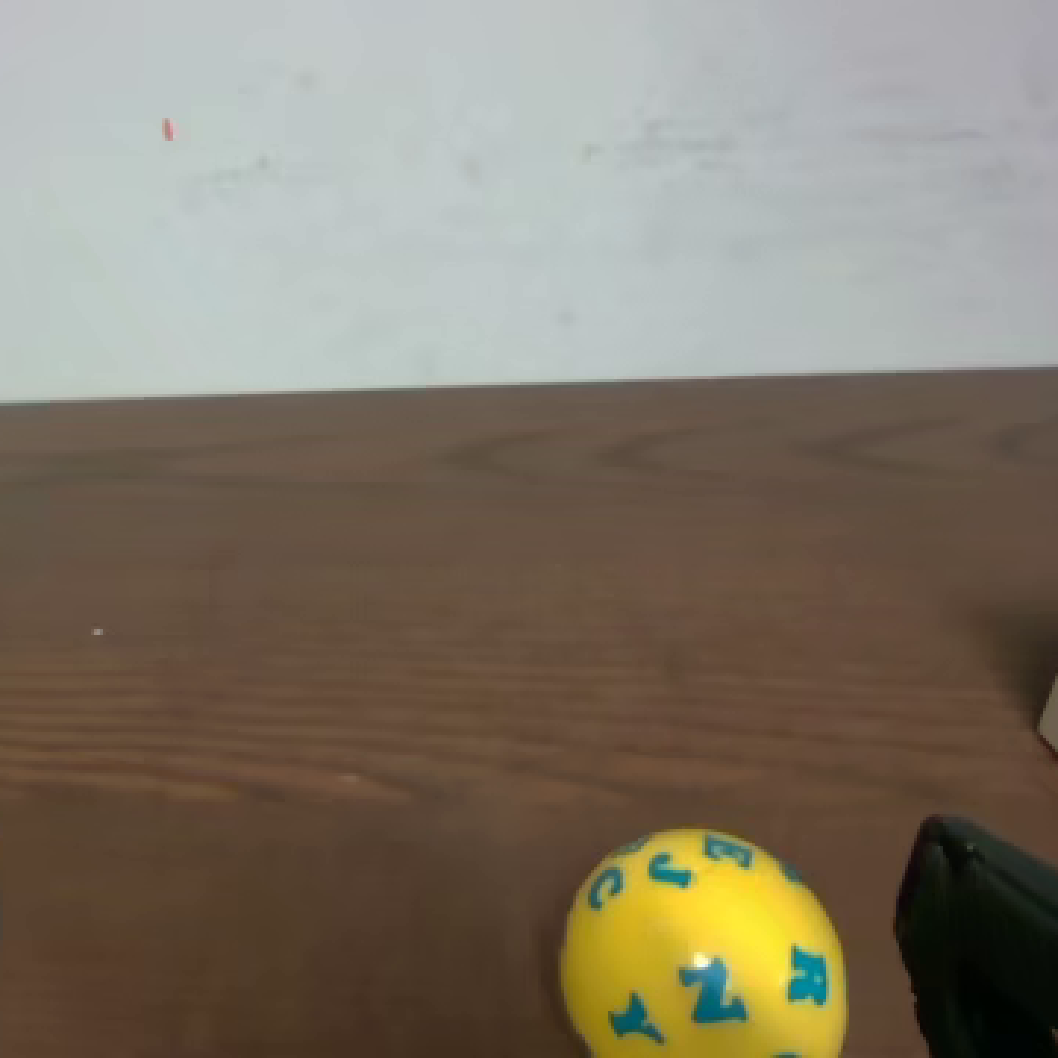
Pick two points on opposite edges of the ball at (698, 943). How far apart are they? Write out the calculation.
Real span ≈ 5.9 cm
Edge pixels: (565, 943), (836, 943)
Span in pixels = 836 − 565 = 271 px
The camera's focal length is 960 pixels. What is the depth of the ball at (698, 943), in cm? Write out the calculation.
Distance from the camera = focal length × real span ÷ span in pixels = 960 × 5.9 ÷ 271 = 20.9 cm
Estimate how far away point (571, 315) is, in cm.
57.3
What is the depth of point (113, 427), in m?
0.59
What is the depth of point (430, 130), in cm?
51.9
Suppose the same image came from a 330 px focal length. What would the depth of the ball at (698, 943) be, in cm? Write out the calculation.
Distance from the camera = focal length × real span ÷ span in pixels = 330 × 5.9 ÷ 271 = 7.2 cm
